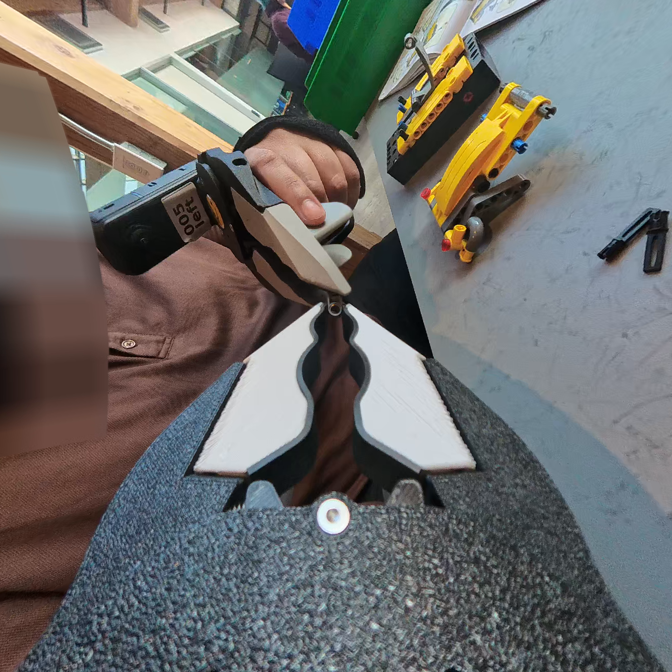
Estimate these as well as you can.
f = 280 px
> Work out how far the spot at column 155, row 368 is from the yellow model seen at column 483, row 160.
From the spot at column 155, row 368 to the yellow model seen at column 483, row 160 it is 0.319 m.
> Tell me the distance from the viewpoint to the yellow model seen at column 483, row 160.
In this image, the depth of the yellow model seen at column 483, row 160 is roughly 0.167 m.
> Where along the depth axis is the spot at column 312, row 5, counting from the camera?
From where the picture was taken, the spot at column 312, row 5 is about 0.625 m away.
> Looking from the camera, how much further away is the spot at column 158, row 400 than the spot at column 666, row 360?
In this image, the spot at column 158, row 400 is behind the spot at column 666, row 360 by roughly 0.165 m.
